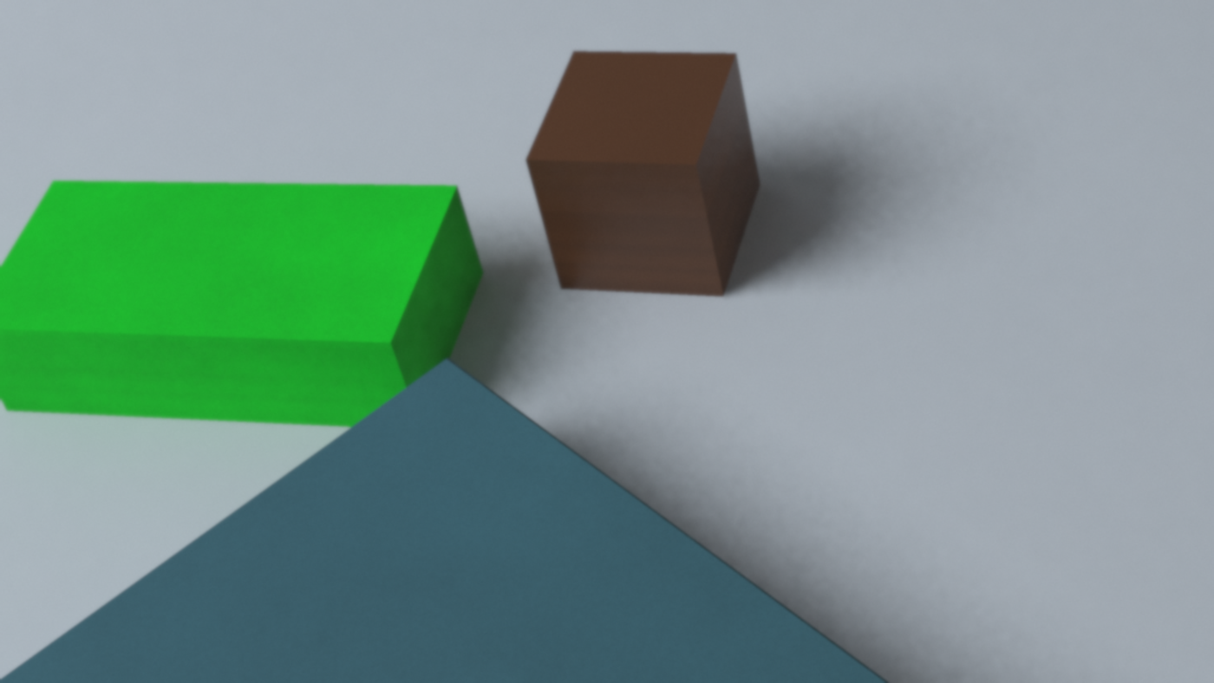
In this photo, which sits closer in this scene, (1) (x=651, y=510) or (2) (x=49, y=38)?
(1) (x=651, y=510)

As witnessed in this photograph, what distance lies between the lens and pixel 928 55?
1.526 ft

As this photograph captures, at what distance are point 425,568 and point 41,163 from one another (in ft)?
0.614

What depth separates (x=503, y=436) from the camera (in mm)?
373

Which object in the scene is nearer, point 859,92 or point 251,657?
point 251,657

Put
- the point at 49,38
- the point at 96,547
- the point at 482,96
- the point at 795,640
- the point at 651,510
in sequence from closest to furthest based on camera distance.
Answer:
the point at 795,640, the point at 651,510, the point at 96,547, the point at 482,96, the point at 49,38

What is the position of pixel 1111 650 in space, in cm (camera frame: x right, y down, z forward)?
(7.9, 4.8, 34.9)

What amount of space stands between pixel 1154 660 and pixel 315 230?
0.175 meters

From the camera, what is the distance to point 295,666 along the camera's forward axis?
0.346 metres

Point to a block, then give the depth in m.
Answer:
[232,299], 0.414 m

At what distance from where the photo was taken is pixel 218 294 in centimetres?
41.6

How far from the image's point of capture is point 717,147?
1.359ft

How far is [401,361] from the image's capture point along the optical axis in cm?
40.3

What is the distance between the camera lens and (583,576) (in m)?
0.348

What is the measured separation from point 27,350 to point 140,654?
9.2 cm

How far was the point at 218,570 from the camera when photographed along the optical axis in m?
0.363

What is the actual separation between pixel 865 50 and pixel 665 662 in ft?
0.595

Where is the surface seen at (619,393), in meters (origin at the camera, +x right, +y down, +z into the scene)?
(0.002, 0.009, 0.410)
